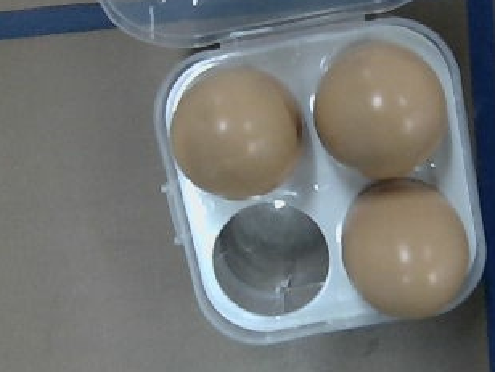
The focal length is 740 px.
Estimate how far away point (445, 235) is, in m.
0.234
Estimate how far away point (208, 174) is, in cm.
22.4
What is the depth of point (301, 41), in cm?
24.2
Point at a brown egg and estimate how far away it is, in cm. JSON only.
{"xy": [404, 237], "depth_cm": 23.1}
